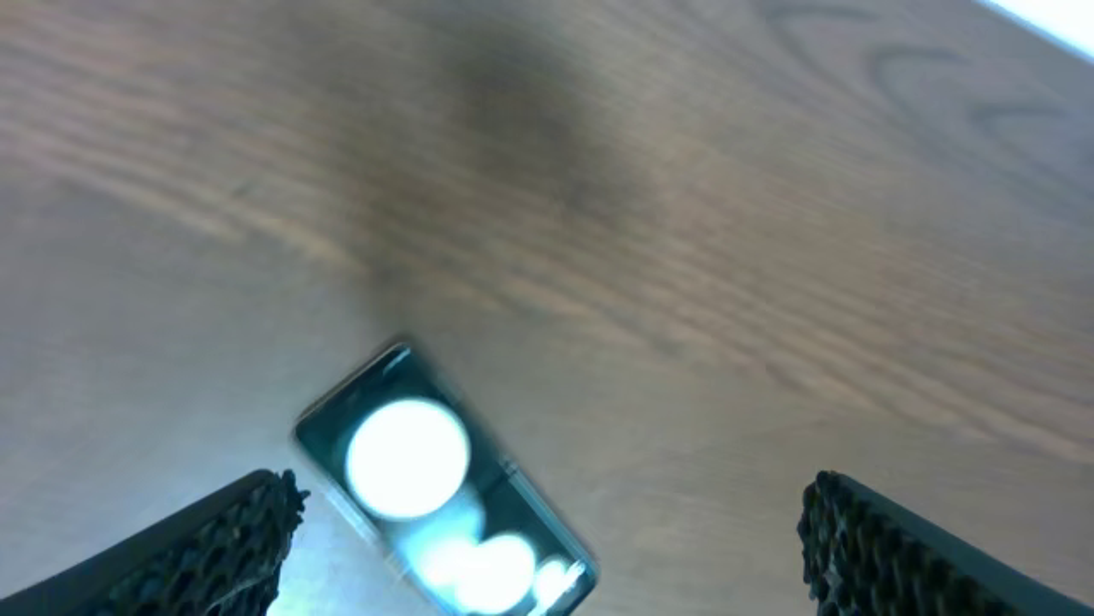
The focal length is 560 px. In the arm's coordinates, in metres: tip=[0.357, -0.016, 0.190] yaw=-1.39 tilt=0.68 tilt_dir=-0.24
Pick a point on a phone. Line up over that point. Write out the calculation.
Phone: pixel (412, 461)
Going straight down, the gripper lands at: (427, 433)
Offset right in the image ≈ -0.006 m
Offset up in the image ≈ -0.013 m
Image right, in the arm's axes = (cos(yaw), sin(yaw)) = (cos(-1.39), sin(-1.39)) = (0.180, -0.984)
Image up, in the arm's axes = (-sin(yaw), cos(yaw)) = (0.984, 0.180)
Move = offset right × image right + offset up × image up = -0.006 × (0.180, -0.984) + (-0.013) × (0.984, 0.180) = (-0.014, 0.004) m
New position = tip + move = (0.357, -0.016) + (-0.014, 0.004) = (0.343, -0.012) m
Length of the move = √((-0.014)² + 0.004²) = 0.015 m
Lined up before the move (within 0.02 m)? 0.015 < 0.02, so yes
